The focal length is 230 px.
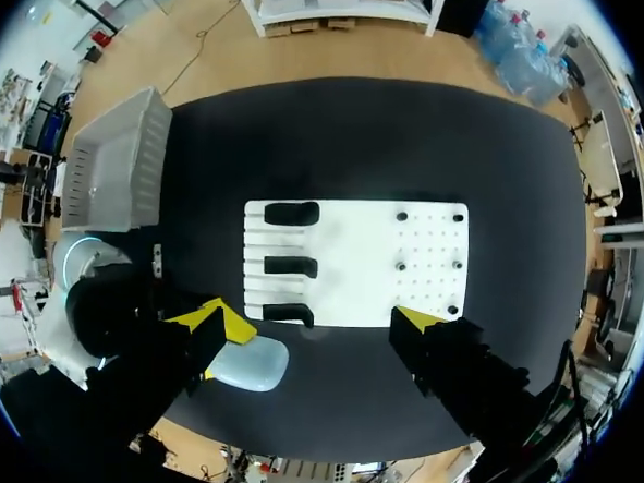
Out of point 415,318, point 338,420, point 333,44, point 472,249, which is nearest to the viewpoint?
point 415,318

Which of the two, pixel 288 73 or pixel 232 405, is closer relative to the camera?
pixel 232 405

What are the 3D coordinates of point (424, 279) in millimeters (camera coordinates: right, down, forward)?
(129, 49, 269)

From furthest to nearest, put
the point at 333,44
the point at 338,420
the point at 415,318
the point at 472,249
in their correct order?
the point at 333,44, the point at 338,420, the point at 472,249, the point at 415,318

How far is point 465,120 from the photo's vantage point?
26.3 centimetres

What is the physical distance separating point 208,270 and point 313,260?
6.45 inches

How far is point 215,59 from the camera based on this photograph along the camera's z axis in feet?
3.591

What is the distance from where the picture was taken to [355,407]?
28.6cm

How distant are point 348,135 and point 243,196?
6.42 inches

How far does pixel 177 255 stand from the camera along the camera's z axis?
307mm

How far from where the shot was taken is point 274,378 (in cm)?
11.9

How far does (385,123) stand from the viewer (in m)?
0.276

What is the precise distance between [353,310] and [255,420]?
0.908 feet

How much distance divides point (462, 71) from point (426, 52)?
10.12 inches

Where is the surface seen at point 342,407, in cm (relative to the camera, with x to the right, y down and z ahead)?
(3.3, 25.7, 28.8)

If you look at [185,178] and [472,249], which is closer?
[472,249]

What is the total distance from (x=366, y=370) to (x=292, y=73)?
1389mm

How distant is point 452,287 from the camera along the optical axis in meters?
0.265

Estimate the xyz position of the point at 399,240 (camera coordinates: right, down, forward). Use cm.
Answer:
(9.5, -0.1, 27.2)

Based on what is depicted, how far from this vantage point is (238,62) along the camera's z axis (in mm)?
1080

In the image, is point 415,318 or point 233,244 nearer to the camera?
point 415,318

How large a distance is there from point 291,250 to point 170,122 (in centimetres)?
32.4

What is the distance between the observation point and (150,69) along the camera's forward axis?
1.152 metres
